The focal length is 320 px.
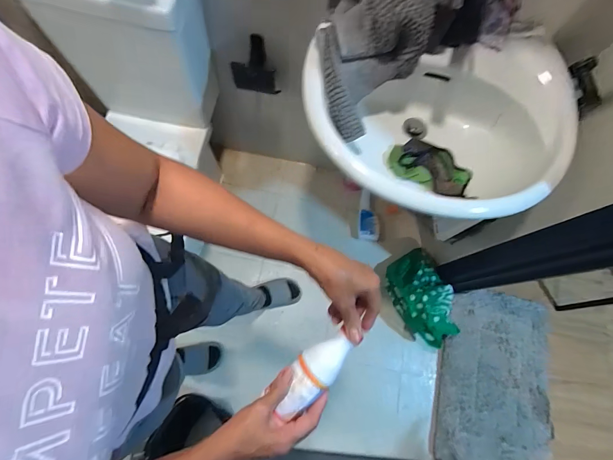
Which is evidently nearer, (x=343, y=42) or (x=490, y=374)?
(x=343, y=42)

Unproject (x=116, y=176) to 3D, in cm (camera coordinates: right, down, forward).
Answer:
(-16.9, -4.7, 28.4)

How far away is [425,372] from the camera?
1182 mm

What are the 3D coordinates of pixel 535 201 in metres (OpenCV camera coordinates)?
(0.408, -0.051, 0.569)

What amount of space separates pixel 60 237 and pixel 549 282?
159.1 centimetres

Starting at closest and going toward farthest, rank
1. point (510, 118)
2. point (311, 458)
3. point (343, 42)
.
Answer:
point (343, 42) → point (510, 118) → point (311, 458)

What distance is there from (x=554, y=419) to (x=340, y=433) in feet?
2.543

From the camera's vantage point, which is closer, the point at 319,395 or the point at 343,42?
the point at 319,395

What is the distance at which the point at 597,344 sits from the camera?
4.124ft

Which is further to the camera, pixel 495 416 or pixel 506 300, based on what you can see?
pixel 506 300

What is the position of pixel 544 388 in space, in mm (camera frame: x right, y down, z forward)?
(847, 562, 1138)

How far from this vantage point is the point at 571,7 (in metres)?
0.612

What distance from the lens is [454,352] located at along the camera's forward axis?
46.95 inches

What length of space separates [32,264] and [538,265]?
0.954m

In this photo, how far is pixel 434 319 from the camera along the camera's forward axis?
3.389 feet

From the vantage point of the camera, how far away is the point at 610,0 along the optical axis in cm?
60.0

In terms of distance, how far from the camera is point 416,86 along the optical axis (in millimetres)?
699

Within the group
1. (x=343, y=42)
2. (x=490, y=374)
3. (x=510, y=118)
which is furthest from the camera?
(x=490, y=374)

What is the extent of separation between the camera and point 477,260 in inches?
38.07

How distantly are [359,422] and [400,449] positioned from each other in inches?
6.05

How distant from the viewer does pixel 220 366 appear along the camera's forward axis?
1134 millimetres

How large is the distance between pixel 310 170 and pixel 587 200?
937 millimetres

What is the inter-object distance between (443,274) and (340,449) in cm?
70.8
